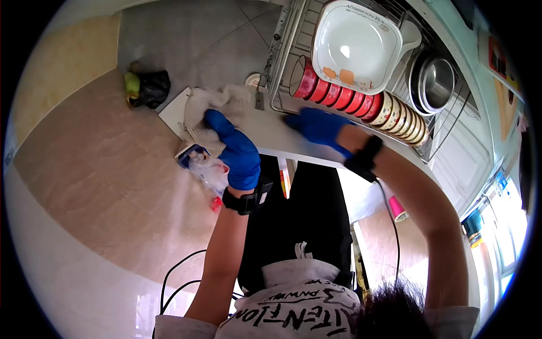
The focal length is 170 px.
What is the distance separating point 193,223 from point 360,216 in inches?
76.61

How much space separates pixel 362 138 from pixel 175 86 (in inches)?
38.15

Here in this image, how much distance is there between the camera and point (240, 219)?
0.273 m

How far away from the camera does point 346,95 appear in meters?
0.377

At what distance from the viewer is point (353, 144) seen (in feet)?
0.740

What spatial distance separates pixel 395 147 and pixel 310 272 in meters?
0.489

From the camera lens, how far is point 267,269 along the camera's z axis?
317 millimetres

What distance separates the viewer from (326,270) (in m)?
0.311

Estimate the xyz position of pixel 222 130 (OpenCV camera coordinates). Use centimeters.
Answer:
(-5.2, -4.6, 18.8)

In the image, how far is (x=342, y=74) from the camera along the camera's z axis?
0.982 feet

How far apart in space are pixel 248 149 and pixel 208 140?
54 mm

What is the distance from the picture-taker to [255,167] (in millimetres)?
247

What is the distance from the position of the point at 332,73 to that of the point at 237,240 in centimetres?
36.4

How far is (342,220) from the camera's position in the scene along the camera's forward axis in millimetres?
419

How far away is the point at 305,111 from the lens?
0.313 metres

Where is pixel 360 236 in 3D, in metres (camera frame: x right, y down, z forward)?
(1.177, 0.832, 1.893)

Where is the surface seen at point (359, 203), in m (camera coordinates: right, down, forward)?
(1.077, 0.376, 1.839)
